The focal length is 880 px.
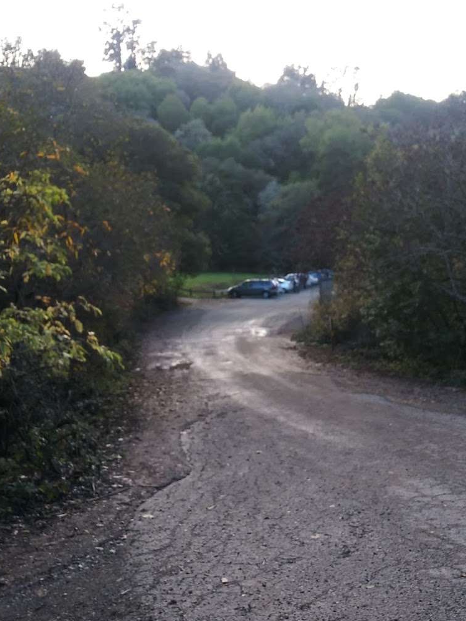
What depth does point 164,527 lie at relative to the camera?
26.7 feet

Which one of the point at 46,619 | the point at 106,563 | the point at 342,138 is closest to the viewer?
the point at 46,619

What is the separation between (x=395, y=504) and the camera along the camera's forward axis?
855 cm

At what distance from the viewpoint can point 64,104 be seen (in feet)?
102

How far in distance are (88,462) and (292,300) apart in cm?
3912

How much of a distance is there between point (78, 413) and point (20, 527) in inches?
244

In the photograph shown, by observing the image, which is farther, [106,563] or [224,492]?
[224,492]

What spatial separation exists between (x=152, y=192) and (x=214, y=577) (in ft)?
88.5

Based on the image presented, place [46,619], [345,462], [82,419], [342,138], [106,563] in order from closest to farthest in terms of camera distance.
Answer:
[46,619], [106,563], [345,462], [82,419], [342,138]

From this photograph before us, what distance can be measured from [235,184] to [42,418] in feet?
212

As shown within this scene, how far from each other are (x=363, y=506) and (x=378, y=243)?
42.9 feet

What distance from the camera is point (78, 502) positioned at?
362 inches

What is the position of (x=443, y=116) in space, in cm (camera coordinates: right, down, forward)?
(585, -540, 2435)

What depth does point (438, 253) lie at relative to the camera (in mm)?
19538

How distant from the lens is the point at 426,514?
811 centimetres

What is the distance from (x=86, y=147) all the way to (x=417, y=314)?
14449mm

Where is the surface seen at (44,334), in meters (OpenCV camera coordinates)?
(-1.78, 0.23, 8.36)

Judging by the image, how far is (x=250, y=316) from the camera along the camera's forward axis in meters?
38.7

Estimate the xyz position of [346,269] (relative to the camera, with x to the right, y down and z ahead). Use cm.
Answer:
(313, -114, 2426)

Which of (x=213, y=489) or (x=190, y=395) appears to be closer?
(x=213, y=489)

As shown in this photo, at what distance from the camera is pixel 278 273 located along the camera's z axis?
2605 inches

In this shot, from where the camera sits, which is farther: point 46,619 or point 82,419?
point 82,419

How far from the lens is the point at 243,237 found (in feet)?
234
